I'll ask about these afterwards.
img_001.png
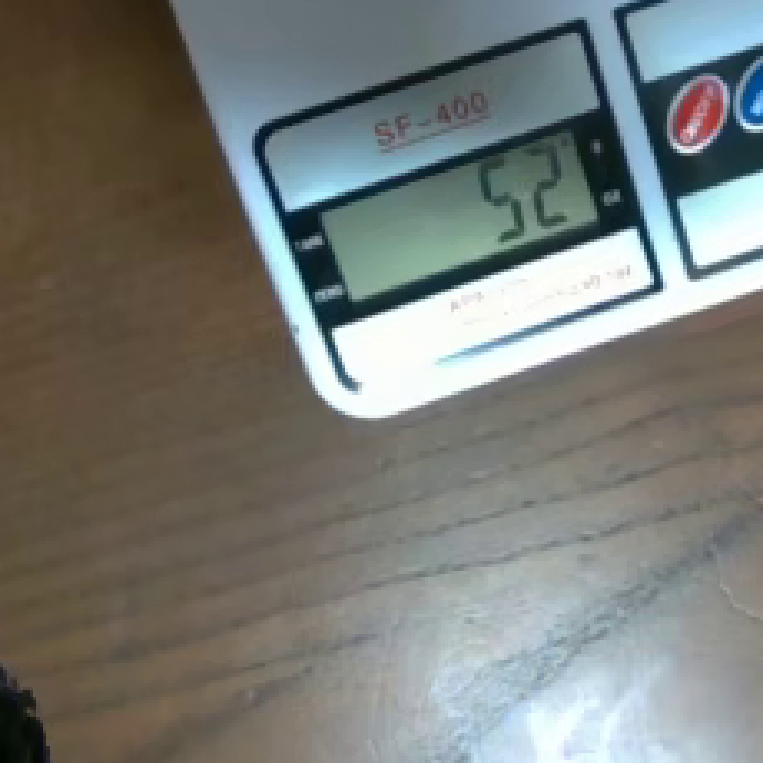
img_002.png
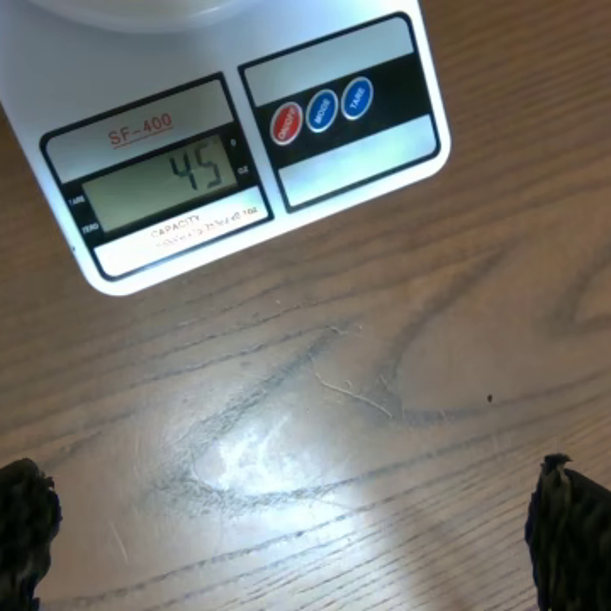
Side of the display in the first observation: right.
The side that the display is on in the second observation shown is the left.
